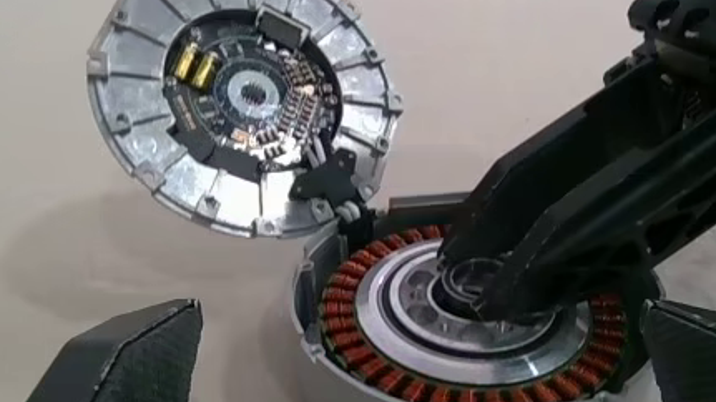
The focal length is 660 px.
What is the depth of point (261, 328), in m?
0.201
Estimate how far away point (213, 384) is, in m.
0.183
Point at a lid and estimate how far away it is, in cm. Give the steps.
Location: (243, 97)
Edges: (102, 24), (382, 163)
Apparent size = sqrt((382 - 102)^2 + (163 - 24)^2) = 313 px
Real size ≈ 8.8 cm
Depth = focal length * real size / apparent size = 660 * 8.8 / 313 = 18.6 cm
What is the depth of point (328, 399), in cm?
15.2
